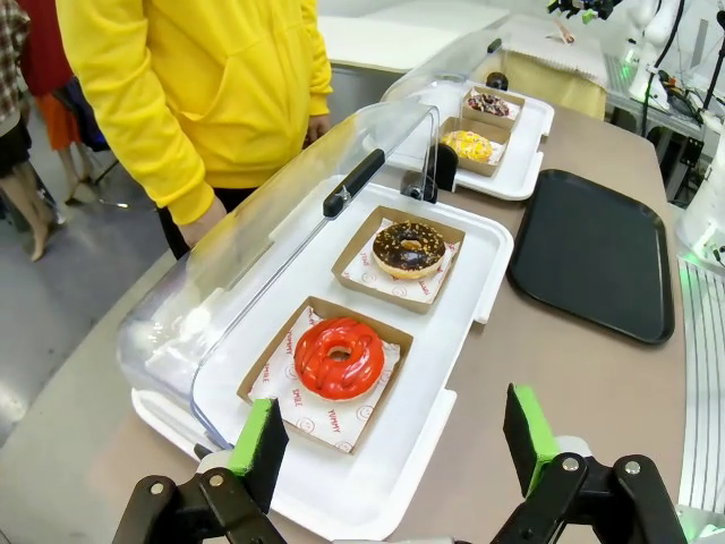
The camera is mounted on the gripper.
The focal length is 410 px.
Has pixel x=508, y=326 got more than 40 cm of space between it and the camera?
Yes
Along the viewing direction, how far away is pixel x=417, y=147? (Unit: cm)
Looks like 52.4 cm.
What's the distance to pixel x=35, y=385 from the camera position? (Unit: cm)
That's 134.9 cm.
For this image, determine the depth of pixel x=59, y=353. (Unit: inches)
57.8 in from the camera.
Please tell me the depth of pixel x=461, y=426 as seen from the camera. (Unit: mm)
Roughly 394 mm.
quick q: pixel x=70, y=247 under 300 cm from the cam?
Yes
